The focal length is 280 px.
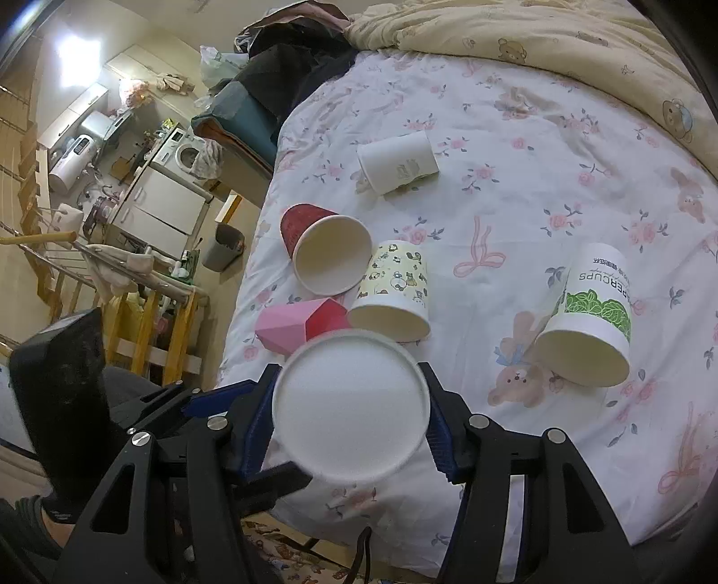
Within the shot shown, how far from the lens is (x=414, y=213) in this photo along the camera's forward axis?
0.292 m

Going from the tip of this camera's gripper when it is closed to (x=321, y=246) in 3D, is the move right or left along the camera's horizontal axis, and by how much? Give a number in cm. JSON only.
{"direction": "left", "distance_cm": 2.8}

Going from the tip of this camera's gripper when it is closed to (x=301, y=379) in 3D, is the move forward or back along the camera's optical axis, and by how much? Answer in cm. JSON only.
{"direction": "back", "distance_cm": 4.6}

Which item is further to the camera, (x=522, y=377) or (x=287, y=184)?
(x=287, y=184)

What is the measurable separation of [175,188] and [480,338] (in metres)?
2.836

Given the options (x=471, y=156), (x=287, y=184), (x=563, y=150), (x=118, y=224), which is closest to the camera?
(x=563, y=150)

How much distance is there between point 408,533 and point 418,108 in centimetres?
53.8

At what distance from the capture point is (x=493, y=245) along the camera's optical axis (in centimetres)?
22.6

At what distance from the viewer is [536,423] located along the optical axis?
0.478 feet

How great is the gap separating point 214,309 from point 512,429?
1630 mm

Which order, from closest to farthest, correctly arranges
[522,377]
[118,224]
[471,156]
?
[522,377] < [471,156] < [118,224]

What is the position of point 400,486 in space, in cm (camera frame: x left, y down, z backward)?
(-4.1, 14.7, -17.8)

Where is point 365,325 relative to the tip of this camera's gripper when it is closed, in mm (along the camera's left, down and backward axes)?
(-14, -14, -104)

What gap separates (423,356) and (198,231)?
2667mm

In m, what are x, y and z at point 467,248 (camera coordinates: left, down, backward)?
(-0.113, -0.047, -0.240)

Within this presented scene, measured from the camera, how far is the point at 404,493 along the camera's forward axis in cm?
17.0

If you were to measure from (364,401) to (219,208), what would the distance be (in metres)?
2.540

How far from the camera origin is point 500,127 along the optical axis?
26.2 cm

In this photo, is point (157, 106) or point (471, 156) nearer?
point (471, 156)

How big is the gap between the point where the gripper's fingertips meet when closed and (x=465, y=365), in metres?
0.119

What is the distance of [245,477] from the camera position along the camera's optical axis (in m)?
0.062

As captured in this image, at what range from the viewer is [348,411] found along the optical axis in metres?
0.079

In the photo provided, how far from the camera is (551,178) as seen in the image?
0.674ft

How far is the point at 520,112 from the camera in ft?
0.815

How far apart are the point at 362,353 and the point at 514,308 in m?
0.170

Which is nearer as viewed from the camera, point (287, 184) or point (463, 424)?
point (463, 424)

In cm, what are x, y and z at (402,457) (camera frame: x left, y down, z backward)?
(-1.7, 4.8, -7.4)
